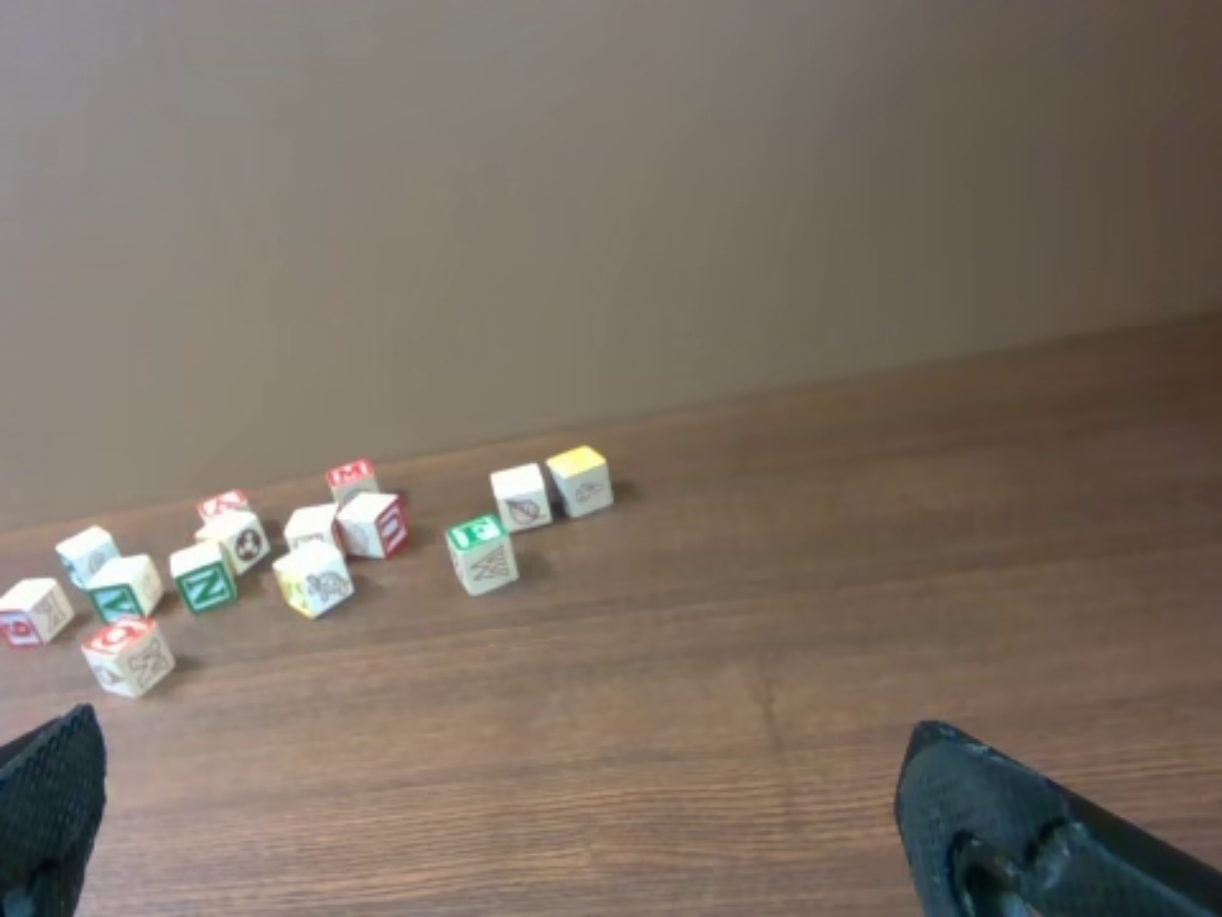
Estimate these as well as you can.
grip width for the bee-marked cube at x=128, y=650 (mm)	38
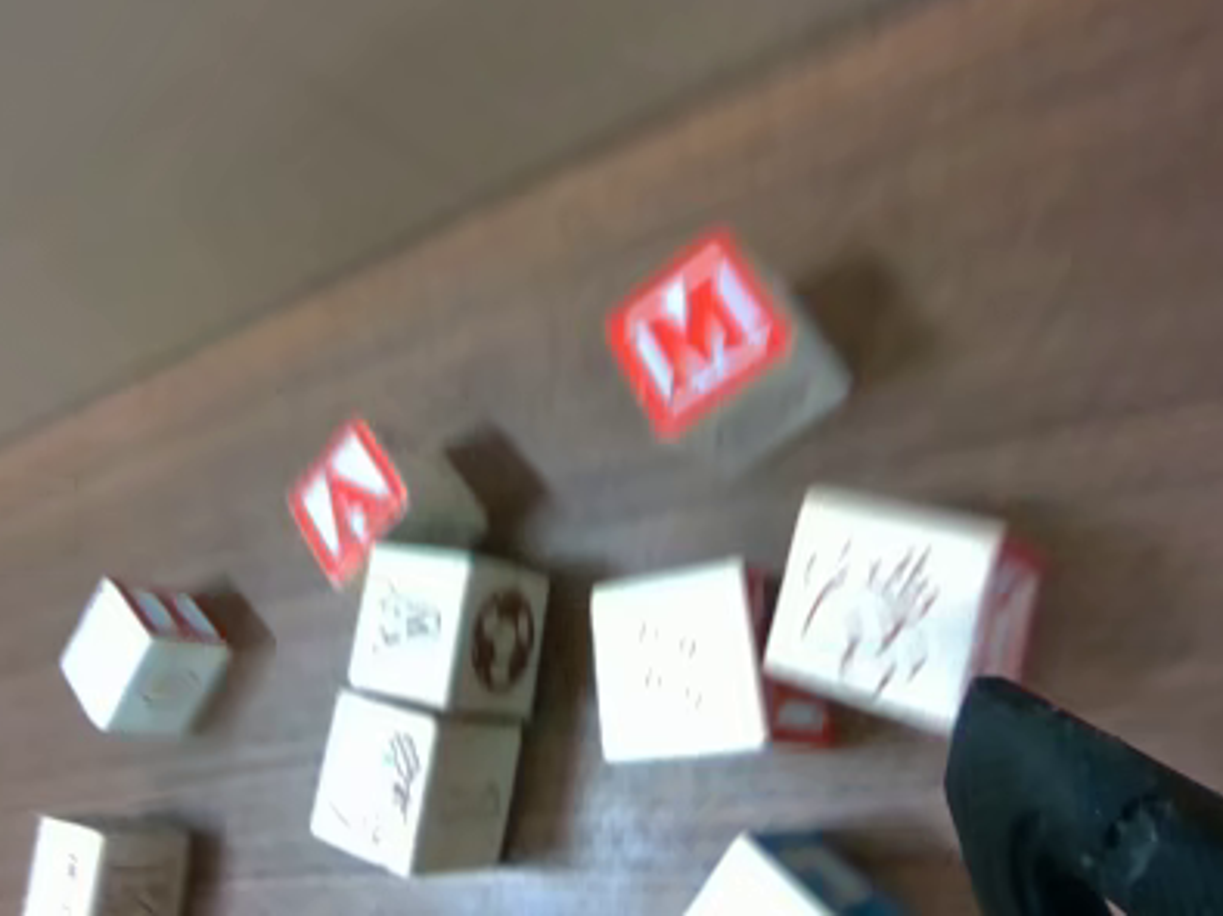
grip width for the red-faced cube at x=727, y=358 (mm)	34
